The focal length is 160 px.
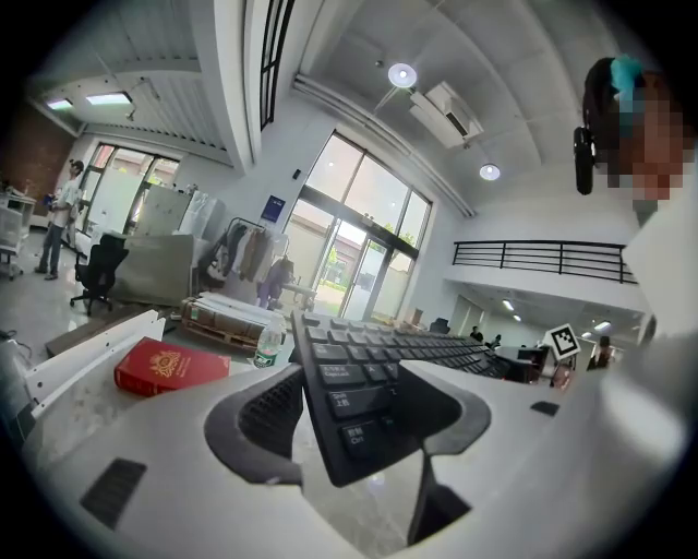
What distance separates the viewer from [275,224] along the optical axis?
8.007 ft

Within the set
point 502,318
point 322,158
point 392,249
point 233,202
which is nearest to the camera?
point 233,202

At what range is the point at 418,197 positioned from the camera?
12.884 ft

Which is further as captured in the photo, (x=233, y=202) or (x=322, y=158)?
(x=322, y=158)

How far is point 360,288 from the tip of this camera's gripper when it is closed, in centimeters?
369.3

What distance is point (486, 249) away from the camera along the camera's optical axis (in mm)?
3759

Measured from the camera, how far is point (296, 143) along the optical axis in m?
2.426

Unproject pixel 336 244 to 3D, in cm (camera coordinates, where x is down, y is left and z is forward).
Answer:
(-75.5, 32.1, 346.7)

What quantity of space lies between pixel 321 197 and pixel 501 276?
463.5 centimetres

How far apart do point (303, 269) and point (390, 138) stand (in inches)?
128.44

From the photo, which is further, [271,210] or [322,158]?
[322,158]

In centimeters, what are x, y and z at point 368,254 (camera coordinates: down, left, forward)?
(-56.1, -38.4, 375.4)

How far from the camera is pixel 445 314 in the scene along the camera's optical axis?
14.702 ft

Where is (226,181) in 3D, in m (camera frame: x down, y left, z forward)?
(-1.538, 1.971, 1.999)

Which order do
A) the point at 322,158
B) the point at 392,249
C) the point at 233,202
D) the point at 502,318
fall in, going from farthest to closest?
the point at 502,318 > the point at 392,249 > the point at 322,158 > the point at 233,202

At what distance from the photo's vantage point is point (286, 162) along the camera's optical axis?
2.422m

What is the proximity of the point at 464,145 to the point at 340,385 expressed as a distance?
4.676 m

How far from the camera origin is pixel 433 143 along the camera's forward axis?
9.382 feet

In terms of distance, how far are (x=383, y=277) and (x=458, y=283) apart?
103.52 inches

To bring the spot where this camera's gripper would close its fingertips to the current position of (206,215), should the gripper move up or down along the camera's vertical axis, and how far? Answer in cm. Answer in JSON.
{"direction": "up", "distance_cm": 94.1}

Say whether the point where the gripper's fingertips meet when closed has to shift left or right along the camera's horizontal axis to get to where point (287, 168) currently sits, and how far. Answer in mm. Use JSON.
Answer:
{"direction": "left", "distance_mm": 1121}

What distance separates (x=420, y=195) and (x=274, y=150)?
361.6 cm

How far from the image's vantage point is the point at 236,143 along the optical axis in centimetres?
144.5

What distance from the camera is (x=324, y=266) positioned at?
3.438 m

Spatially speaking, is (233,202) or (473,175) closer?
(233,202)

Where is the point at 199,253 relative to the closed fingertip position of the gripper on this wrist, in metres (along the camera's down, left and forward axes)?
(-0.361, 1.851, 1.450)

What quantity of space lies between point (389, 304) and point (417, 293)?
74.7 centimetres
